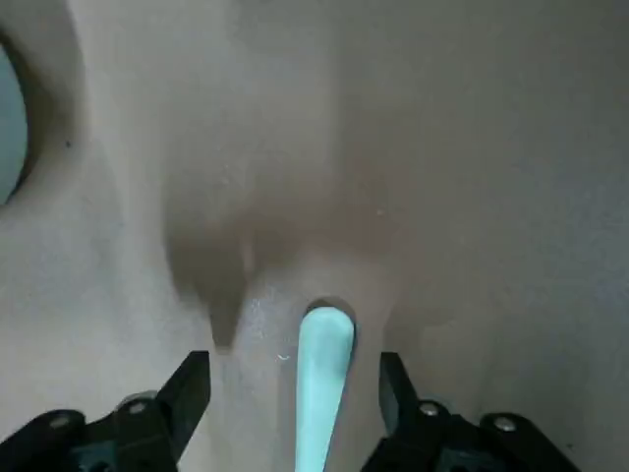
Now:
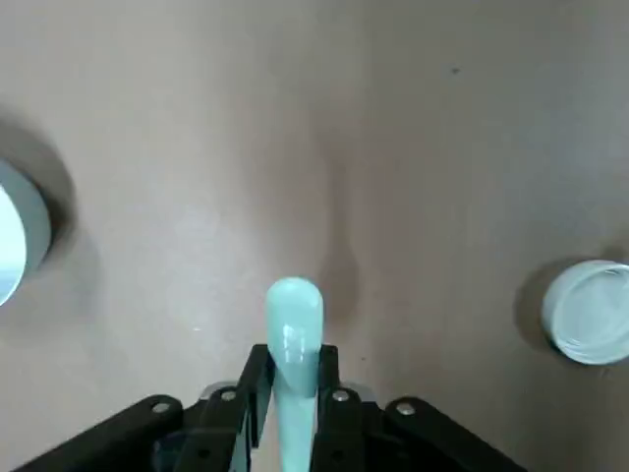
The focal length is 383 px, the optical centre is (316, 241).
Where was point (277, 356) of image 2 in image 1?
moved
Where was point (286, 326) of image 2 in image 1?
moved
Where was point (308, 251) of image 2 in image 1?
[513, 244]
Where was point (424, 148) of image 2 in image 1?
out of view
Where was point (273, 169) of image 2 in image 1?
[489, 65]
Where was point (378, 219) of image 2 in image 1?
out of view
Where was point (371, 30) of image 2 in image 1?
out of view
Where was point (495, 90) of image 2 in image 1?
out of view
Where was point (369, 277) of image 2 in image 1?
[614, 308]
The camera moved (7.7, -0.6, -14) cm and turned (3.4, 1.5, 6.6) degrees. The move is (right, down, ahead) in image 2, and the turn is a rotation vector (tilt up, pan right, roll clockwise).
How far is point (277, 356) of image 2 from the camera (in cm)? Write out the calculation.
Same point in image 1: it moved, so can't triangulate
Depth by eye ≈ 14.0 cm
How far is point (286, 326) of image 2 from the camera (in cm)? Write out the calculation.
Same point in image 1: it moved, so can't triangulate
Depth by eye ≈ 13.5 cm
